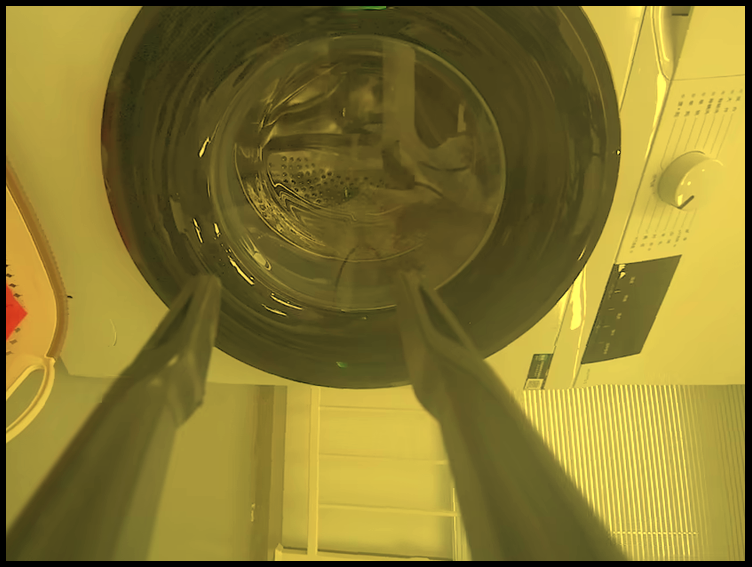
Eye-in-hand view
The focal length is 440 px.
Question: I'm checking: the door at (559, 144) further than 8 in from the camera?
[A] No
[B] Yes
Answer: [B] Yes

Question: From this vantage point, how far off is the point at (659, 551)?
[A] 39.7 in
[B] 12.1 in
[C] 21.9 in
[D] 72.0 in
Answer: [D] 72.0 in

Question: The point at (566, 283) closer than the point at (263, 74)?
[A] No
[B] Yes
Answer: [A] No

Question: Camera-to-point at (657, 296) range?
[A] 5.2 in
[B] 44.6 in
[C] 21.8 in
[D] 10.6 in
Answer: [C] 21.8 in

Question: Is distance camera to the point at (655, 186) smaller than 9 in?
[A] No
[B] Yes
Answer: [A] No

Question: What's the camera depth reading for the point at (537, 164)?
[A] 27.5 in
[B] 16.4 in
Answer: [B] 16.4 in

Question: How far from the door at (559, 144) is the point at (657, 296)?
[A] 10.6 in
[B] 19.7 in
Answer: [A] 10.6 in

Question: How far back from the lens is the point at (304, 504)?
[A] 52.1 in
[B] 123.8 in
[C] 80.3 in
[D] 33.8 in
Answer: [C] 80.3 in

